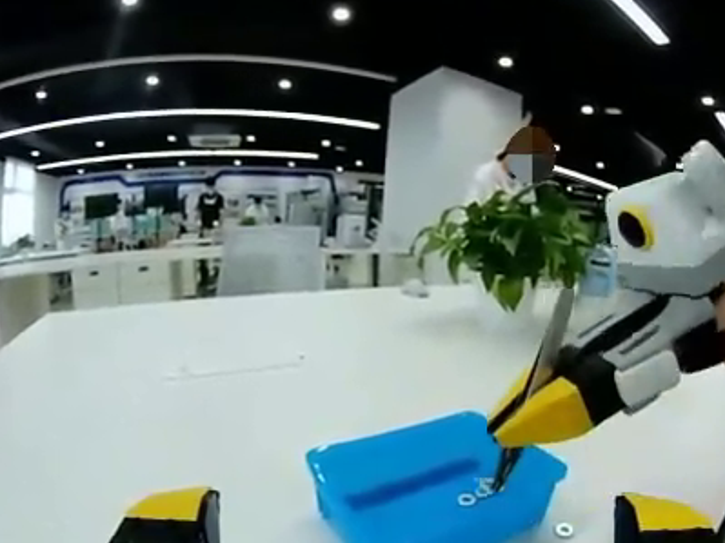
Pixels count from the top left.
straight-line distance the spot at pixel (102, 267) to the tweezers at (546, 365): 108.3 inches
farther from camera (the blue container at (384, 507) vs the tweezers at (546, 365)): the blue container
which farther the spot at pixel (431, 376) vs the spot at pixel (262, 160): the spot at pixel (262, 160)
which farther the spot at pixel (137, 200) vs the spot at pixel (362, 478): the spot at pixel (137, 200)
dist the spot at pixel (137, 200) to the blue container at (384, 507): 221.8 inches
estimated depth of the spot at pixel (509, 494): 10.7 inches
